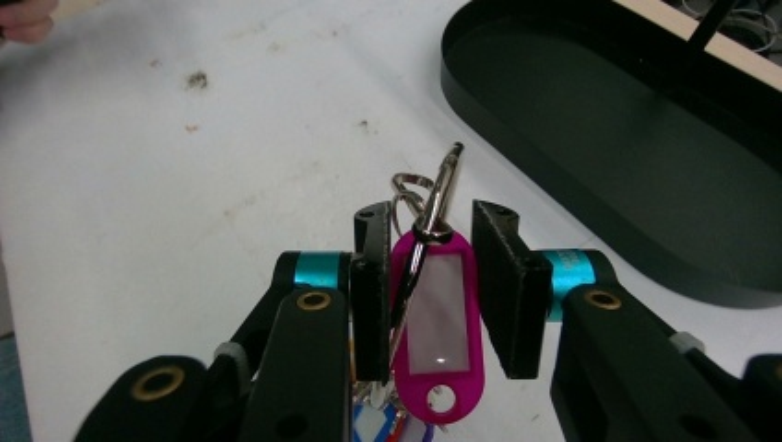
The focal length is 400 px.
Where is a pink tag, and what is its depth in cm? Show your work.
Location: (438, 361)
Opposite edges: (405, 331), (479, 326)
Size in pixels = √((479 − 405)² + (331 − 326)²) = 74 px
Real size ≈ 1.8 cm
Distance = focal length × real size ÷ size in pixels = 400 × 1.8 ÷ 74 = 9.7 cm
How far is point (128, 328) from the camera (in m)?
0.237
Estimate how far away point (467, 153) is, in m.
0.287
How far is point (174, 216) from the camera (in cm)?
27.5
